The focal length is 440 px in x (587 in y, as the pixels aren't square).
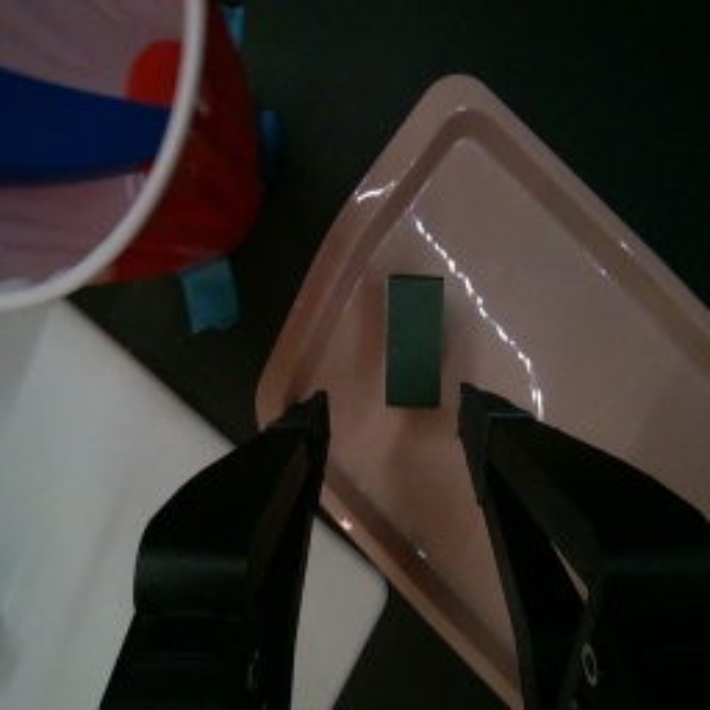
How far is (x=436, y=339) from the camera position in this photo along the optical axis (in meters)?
0.15

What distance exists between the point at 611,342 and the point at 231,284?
0.17m

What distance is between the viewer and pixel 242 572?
0.07m

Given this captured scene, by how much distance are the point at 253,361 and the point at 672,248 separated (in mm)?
184

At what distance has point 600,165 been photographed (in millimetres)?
182

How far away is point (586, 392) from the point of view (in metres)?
0.18

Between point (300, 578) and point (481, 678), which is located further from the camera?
point (481, 678)

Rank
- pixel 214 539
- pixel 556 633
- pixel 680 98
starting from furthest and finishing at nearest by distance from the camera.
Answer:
pixel 680 98, pixel 556 633, pixel 214 539

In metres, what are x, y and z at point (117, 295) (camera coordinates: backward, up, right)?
(-0.202, 0.021, -0.113)

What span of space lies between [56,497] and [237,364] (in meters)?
0.10

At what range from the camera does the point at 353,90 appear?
191 mm

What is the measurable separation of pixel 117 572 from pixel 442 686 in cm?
15.8

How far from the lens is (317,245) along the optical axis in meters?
0.19

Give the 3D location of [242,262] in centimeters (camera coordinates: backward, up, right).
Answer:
(-19.7, 3.2, -5.2)

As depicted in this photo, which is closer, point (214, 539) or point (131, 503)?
point (214, 539)

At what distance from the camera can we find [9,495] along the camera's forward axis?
0.687 feet

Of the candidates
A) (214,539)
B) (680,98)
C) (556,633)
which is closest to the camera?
(214,539)

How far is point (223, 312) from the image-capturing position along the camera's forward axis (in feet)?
0.65

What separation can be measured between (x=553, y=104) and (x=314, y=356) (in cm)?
13.0

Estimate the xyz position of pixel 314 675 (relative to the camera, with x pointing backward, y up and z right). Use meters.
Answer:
(-0.198, -0.110, -0.020)

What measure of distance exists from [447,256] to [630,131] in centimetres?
8.6

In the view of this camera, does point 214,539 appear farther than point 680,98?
No

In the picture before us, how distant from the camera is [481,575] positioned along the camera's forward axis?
0.624ft
